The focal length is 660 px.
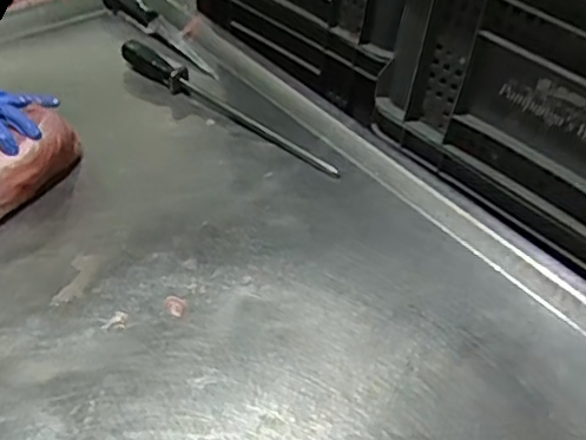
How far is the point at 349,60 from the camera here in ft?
3.447

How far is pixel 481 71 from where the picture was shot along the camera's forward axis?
779 mm

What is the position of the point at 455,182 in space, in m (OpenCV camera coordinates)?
(0.210, -0.049, 0.851)

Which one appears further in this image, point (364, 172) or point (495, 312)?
point (364, 172)

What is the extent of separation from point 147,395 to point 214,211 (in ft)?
0.857

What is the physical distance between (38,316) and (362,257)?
0.371m

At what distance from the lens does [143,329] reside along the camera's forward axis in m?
0.697

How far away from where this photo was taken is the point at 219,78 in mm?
1025

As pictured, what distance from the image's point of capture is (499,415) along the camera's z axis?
0.662 m

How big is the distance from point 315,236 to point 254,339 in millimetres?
166

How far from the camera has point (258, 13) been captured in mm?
1154

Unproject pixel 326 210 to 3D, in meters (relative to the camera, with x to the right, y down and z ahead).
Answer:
(0.042, -0.012, 0.841)

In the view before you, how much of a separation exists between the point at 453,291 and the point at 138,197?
0.404m

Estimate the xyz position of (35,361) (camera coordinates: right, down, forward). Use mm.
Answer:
(-257, 142, 657)

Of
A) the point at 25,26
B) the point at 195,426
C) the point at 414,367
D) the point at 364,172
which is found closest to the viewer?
the point at 195,426

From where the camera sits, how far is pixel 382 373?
2.231 feet

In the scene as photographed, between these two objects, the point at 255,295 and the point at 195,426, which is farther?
the point at 255,295

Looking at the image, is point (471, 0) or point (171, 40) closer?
point (471, 0)

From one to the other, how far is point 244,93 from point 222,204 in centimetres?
25.2

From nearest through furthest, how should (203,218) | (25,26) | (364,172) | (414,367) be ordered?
(414,367), (203,218), (364,172), (25,26)

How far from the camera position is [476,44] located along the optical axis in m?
0.752

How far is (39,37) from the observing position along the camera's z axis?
1057 millimetres

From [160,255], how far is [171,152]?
19.1cm
